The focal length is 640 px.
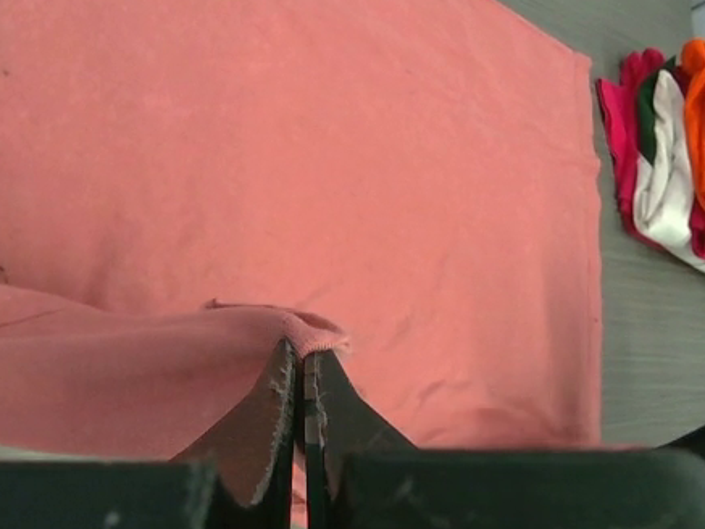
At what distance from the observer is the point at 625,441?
615 millimetres

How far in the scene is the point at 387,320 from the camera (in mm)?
464

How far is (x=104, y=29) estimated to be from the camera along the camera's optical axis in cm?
37.3

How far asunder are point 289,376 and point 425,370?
0.371 meters

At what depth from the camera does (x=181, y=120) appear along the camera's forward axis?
39.3cm

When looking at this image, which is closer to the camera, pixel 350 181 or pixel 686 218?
pixel 350 181

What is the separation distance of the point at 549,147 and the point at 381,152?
0.219 metres

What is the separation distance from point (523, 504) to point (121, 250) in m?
0.352

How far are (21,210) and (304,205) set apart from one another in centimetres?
18.1

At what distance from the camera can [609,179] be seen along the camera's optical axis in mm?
683

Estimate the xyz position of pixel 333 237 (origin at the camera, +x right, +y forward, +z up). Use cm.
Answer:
(-1.4, 44.8, 1.9)

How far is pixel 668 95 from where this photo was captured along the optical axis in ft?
2.252

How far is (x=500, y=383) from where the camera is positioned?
524 mm

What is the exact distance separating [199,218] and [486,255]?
26.0cm

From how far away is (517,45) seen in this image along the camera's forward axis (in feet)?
2.056

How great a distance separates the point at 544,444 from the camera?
541 millimetres

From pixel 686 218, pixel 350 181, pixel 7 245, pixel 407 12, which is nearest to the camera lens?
pixel 7 245

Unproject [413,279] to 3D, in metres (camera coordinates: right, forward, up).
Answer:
(0.046, 0.487, -0.012)

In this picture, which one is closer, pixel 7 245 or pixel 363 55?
pixel 7 245

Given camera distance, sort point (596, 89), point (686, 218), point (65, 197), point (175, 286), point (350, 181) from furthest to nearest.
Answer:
1. point (596, 89)
2. point (686, 218)
3. point (350, 181)
4. point (175, 286)
5. point (65, 197)

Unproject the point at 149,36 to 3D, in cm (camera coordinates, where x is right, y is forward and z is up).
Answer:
(-12.7, 39.1, 14.3)

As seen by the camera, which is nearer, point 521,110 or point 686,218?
point 521,110

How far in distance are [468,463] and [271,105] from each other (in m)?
0.425
